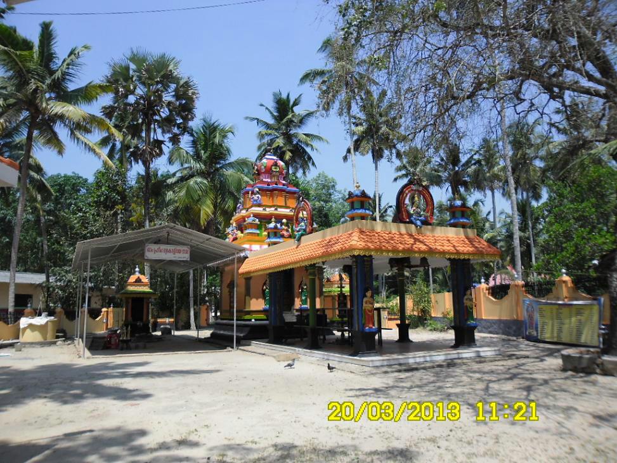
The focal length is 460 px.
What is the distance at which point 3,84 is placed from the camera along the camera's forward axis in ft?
60.8

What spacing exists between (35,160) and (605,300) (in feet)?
96.8

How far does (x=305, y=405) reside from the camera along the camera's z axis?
723 cm

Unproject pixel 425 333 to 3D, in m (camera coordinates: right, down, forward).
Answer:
(5.48, 4.75, 21.41)

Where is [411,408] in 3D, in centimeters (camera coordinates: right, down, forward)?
(153, 263, 681)

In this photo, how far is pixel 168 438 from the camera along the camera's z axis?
18.2ft

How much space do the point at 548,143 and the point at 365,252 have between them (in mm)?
5922

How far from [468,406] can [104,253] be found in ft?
44.3

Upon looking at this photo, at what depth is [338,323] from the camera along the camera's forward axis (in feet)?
58.4

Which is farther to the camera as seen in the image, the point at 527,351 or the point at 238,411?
the point at 527,351

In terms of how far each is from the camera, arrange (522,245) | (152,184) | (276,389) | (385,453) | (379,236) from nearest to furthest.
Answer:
(385,453), (276,389), (379,236), (152,184), (522,245)

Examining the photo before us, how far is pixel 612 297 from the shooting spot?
936cm

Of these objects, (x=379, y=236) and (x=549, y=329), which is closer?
(x=379, y=236)

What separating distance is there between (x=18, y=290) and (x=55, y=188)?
12.6 meters

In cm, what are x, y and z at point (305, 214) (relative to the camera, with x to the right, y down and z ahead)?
(-11, -57, 1563)

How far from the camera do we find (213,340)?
19234 mm

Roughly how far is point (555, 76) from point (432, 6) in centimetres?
314

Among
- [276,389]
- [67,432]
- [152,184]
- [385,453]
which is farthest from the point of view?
[152,184]

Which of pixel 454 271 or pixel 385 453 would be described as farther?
pixel 454 271

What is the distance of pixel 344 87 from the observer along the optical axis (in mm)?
9586

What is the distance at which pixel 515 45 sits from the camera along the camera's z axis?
8.62 meters

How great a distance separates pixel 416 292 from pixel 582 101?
1592cm

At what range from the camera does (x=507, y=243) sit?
3781 cm
